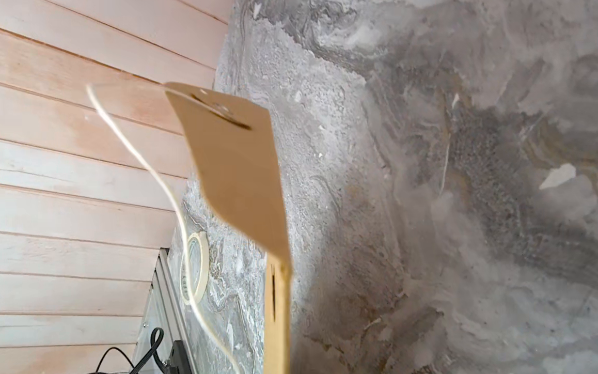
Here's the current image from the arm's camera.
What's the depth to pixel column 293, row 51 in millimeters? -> ~349 mm
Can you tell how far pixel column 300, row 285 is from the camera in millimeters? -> ~274 mm
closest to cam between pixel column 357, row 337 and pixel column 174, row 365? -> pixel column 357, row 337
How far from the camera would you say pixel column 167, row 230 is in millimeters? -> ~634 mm
